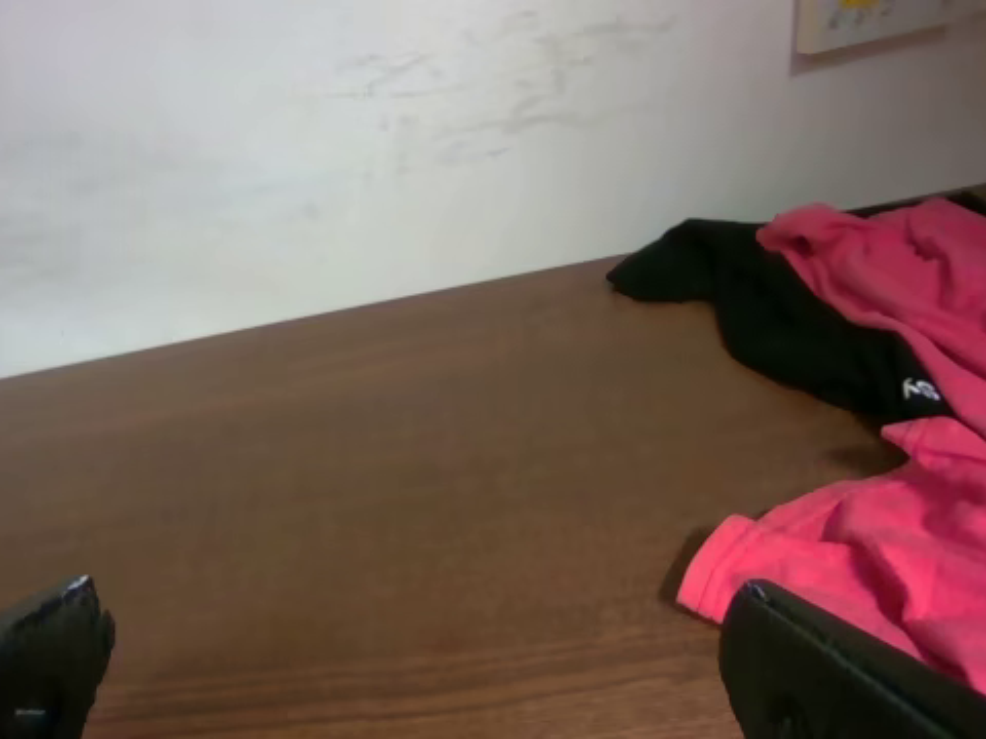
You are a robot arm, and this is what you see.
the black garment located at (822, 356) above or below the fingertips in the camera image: above
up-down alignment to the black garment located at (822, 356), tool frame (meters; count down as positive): 0.083
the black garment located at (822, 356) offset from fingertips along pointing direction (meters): 0.284
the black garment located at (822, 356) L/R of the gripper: right
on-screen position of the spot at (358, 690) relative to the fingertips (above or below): below
